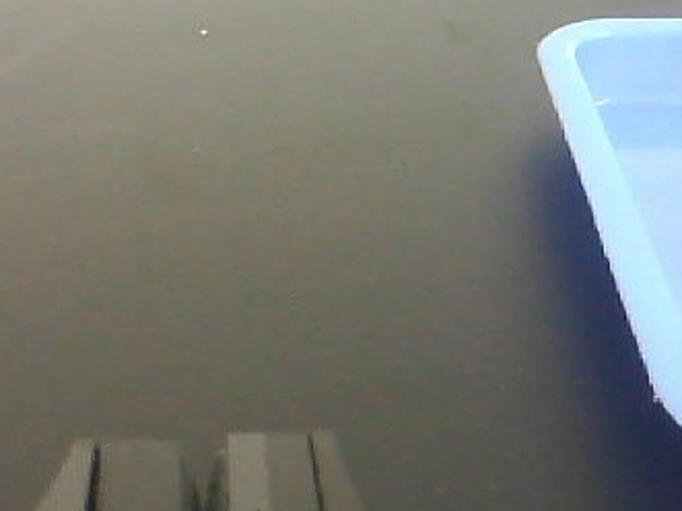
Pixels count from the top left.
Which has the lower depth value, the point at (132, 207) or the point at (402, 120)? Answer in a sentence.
Comparing the point at (132, 207) with the point at (402, 120), the nearer to the camera is the point at (132, 207).
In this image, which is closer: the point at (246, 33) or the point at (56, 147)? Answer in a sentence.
The point at (246, 33) and the point at (56, 147) differ in depth, and the closer of them is the point at (56, 147).
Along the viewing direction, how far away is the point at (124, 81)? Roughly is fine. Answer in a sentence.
In camera coordinates, the point at (124, 81) has a depth of 47 cm.
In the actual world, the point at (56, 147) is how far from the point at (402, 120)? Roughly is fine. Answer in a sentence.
A string stretched from the point at (56, 147) to the point at (402, 120) would measure 15 cm.
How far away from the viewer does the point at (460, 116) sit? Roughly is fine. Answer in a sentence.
From the lens, the point at (460, 116) is about 45 cm away.
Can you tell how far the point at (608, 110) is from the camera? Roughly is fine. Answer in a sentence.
In camera coordinates, the point at (608, 110) has a depth of 45 cm.
